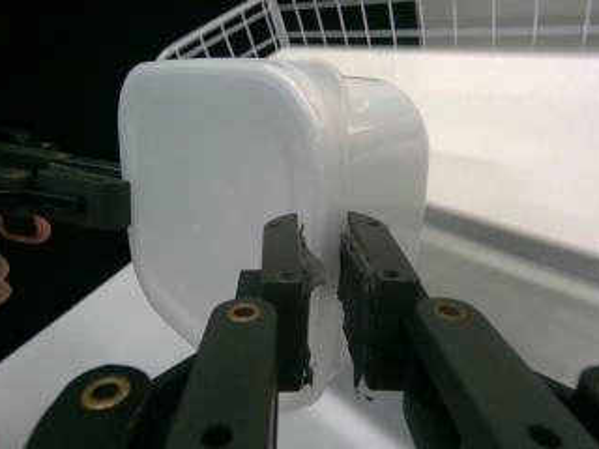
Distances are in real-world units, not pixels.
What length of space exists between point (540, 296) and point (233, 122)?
311 mm

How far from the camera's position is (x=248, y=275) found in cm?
9.0

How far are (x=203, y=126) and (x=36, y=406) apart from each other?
419mm

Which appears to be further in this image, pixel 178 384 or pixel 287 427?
pixel 287 427

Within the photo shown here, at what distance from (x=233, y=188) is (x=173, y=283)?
6.8 cm

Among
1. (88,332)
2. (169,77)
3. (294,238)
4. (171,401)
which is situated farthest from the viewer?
(88,332)

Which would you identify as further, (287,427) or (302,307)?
(287,427)

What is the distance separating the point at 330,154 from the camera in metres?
0.112

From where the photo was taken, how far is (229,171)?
16.0 cm

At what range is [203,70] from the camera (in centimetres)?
15.4

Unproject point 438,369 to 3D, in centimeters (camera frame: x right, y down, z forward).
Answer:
(2.1, 2.2, 6.2)

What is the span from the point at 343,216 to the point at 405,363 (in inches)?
1.97

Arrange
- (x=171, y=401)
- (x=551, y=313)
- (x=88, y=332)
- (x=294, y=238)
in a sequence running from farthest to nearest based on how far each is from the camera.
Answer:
(x=88, y=332), (x=551, y=313), (x=294, y=238), (x=171, y=401)

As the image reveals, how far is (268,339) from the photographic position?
2.49 inches

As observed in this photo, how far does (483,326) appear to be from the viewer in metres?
0.068

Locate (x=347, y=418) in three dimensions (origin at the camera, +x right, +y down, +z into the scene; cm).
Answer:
(3.8, 15.5, 32.6)

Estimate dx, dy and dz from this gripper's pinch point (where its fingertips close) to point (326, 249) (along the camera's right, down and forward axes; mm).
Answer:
(3, 1, 3)

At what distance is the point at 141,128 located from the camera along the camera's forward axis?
0.186 m

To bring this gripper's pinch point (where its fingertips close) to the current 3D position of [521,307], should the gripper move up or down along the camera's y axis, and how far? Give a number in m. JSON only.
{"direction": "down", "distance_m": 0.062}

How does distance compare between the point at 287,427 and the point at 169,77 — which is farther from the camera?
the point at 287,427

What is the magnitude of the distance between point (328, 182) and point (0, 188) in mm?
156

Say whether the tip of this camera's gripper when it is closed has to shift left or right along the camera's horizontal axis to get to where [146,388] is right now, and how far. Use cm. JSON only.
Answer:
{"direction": "left", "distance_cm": 2.7}

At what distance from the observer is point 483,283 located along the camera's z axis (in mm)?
365

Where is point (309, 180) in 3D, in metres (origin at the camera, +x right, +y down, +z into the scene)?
(0.003, -0.012, 0.115)

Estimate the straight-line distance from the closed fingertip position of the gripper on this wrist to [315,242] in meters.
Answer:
0.004

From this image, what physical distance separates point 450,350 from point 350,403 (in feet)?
0.986

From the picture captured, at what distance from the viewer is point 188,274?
192 millimetres
